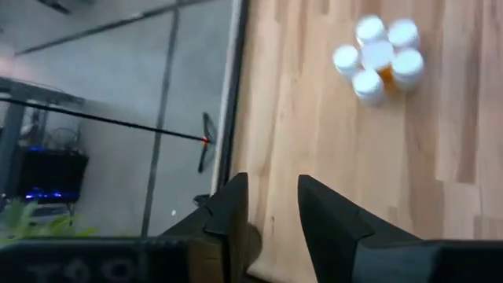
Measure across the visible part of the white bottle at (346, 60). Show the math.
True size: about 3.8 cm
Edges: (338, 69), (357, 50)
Size in the image = sqrt((357 - 338)^2 + (69 - 50)^2) = 27 px
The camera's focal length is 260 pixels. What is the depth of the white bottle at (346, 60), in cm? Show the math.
Distance from the camera = focal length * true size / size in the image = 260 * 3.8 / 27 = 36.6 cm
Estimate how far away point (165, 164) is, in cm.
188.5
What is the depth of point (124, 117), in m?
2.202
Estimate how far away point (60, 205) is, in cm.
240.7
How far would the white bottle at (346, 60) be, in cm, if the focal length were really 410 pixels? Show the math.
Distance from the camera = focal length * true size / size in the image = 410 * 3.8 / 27 = 57.7 cm
